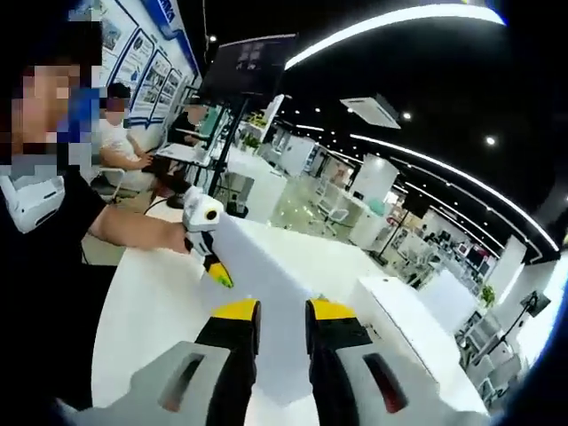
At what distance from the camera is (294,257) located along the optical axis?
0.711 m

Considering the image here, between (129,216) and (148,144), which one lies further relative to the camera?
(148,144)

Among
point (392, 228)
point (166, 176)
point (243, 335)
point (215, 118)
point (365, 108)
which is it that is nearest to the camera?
point (243, 335)

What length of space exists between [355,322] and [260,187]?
221.9 centimetres

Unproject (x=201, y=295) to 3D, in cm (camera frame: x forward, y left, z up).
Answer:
(37.0, 18.5, -18.0)

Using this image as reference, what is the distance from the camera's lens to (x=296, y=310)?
0.661 feet

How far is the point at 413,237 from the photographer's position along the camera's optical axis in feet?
14.070

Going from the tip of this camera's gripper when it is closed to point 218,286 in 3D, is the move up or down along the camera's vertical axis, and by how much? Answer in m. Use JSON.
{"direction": "down", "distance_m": 0.078}

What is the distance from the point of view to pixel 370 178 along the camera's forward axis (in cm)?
569.4

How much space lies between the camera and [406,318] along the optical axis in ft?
1.143

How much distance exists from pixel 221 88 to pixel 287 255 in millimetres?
909

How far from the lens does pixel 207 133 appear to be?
4.855 ft

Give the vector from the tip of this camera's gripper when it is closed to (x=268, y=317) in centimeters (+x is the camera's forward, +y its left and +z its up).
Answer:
(10.2, 3.2, -8.3)

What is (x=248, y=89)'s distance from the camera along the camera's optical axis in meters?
0.691

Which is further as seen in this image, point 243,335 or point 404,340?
point 404,340

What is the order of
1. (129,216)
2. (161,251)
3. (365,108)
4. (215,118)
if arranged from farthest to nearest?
1. (365,108)
2. (215,118)
3. (161,251)
4. (129,216)

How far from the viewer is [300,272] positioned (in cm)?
64.3

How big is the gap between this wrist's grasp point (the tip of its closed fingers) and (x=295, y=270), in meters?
0.527

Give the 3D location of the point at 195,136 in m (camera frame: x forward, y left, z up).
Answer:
(1.436, 0.784, 0.715)

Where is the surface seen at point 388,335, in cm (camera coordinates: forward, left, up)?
(36.1, -27.7, -31.7)

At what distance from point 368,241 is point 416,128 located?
2611 mm

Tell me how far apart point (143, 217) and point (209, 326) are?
1.430 ft

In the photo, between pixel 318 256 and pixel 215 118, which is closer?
pixel 318 256

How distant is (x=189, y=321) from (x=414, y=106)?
12.103ft

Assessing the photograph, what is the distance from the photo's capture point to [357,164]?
5704 millimetres

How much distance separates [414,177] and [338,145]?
2950mm

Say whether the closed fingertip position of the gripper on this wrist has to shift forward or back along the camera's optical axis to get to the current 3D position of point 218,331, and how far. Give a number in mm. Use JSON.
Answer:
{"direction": "back", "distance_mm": 59}
